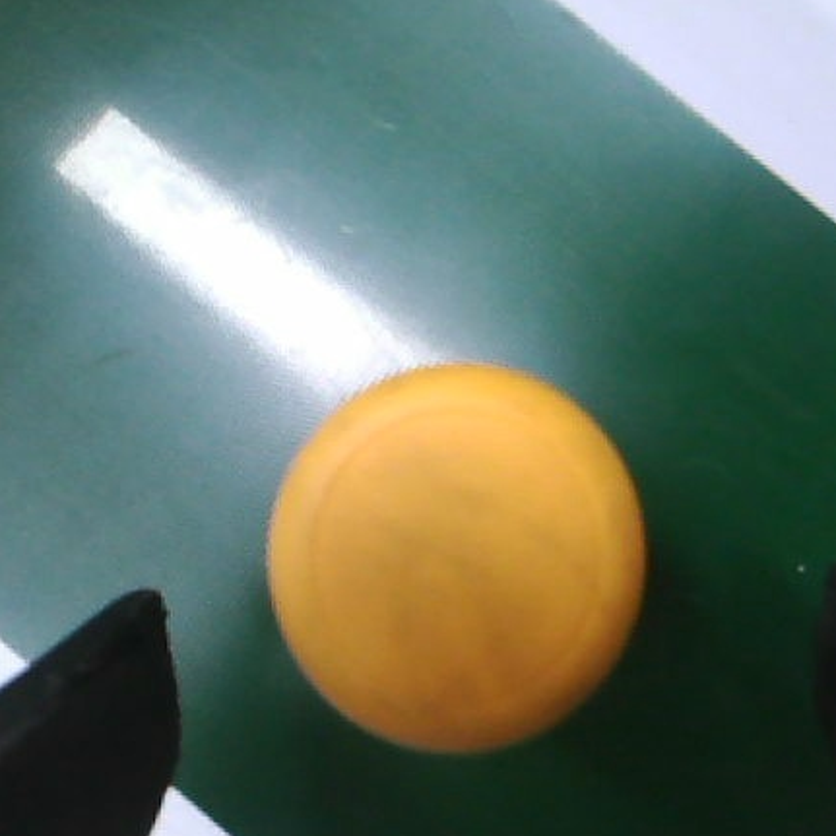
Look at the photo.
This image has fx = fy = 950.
Prompt: How far away from the viewer does the yellow button sit? Round it. Say it as you would aloud.
Response: Eleven centimetres

Prompt: is it lined up with the yellow button within 3 centimetres or not
Response: Yes

